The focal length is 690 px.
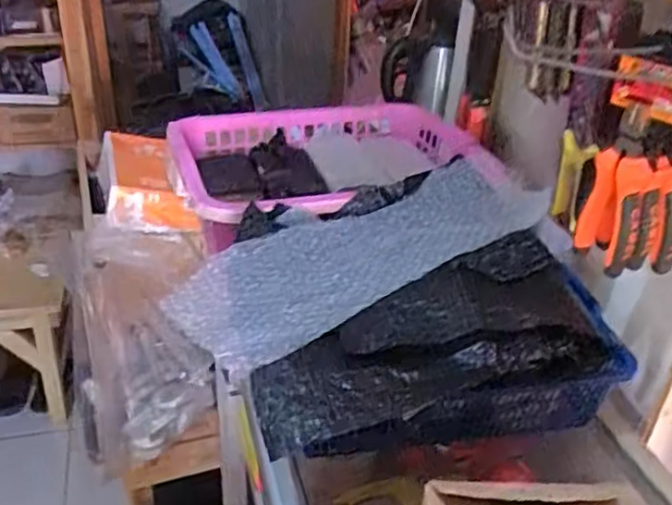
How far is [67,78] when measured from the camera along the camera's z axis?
212.0 cm

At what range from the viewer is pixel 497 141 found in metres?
1.013

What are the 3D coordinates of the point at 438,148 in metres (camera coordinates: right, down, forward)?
(0.161, -0.163, 1.077)

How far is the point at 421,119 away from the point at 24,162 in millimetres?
1882

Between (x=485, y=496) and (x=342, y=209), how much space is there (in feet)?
1.351

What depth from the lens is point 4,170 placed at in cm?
250.9

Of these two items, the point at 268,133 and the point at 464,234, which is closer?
the point at 464,234

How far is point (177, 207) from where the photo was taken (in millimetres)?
1055

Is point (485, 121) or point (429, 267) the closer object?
point (429, 267)

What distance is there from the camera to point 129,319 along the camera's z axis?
109.8cm

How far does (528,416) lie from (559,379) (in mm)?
65

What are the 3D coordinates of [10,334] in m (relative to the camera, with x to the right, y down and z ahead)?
(-0.927, 0.233, 1.948)

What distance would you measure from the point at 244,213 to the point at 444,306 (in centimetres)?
25.1

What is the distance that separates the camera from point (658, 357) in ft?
2.399

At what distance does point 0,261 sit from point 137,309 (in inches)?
48.98

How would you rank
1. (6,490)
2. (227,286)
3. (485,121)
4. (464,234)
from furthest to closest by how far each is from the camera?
(6,490) → (485,121) → (464,234) → (227,286)

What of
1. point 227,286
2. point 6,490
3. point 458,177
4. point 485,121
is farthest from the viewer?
point 6,490

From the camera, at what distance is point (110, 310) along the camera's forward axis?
107.3 cm

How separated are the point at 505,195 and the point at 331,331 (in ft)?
1.045

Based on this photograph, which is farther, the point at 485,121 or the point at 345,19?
the point at 345,19

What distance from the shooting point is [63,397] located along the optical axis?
2.085 m

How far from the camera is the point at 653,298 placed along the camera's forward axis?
732 mm

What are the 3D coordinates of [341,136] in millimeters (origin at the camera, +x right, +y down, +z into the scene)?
(9, -182, 1076)
